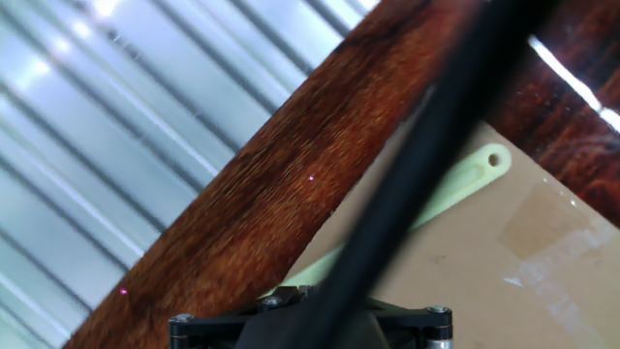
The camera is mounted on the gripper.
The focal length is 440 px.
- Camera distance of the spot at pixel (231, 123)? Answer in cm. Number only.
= 32.8
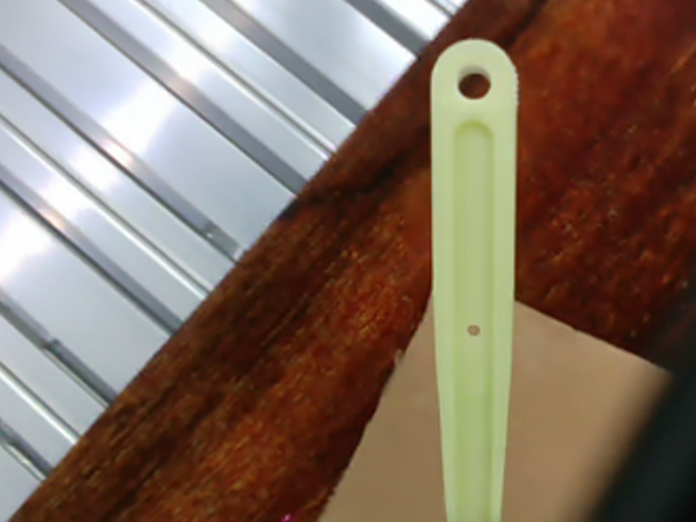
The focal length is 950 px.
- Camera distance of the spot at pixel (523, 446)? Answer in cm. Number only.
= 36.9
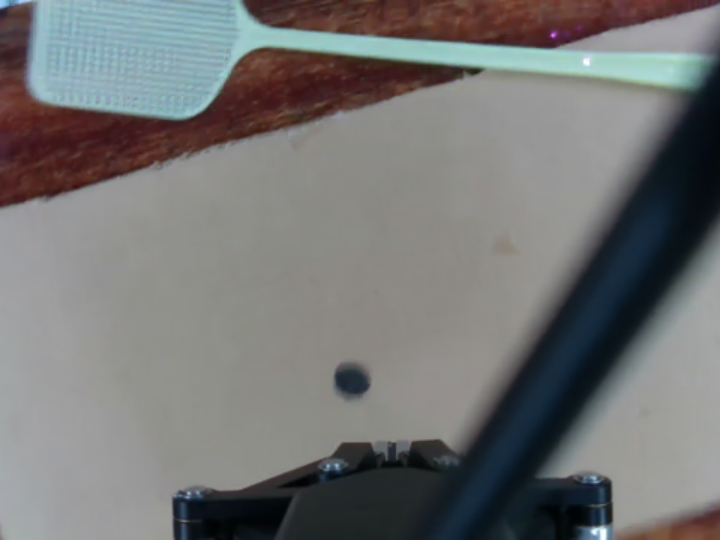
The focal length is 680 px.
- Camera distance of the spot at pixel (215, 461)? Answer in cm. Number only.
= 41.8
